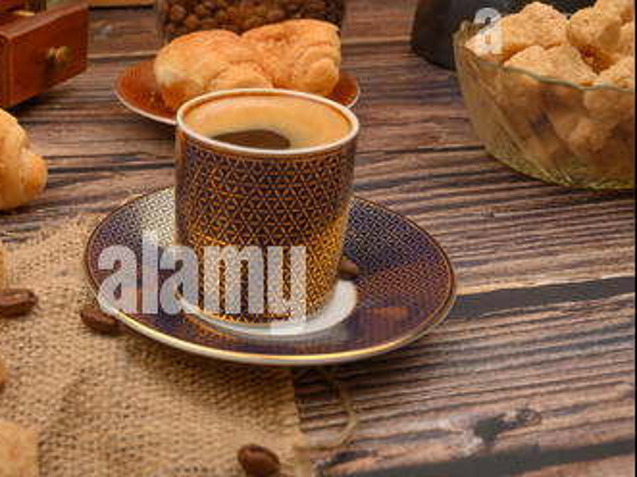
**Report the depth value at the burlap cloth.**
0.391 metres.

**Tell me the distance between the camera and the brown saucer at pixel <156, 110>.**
0.582 metres.

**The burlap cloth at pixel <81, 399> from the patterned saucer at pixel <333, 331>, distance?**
0.086 metres.

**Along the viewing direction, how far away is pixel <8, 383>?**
0.393 metres.

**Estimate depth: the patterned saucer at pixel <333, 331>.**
0.407 metres.

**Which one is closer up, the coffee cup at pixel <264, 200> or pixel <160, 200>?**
The coffee cup at pixel <264, 200>.

